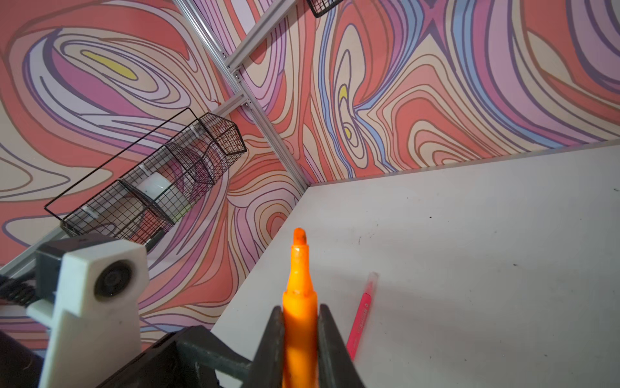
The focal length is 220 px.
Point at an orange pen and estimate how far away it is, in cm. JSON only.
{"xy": [300, 295], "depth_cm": 9.1}
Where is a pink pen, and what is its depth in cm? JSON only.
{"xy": [371, 285], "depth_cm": 39.0}
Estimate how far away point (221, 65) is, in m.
0.66
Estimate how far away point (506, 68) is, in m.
0.37
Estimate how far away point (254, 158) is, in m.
0.74
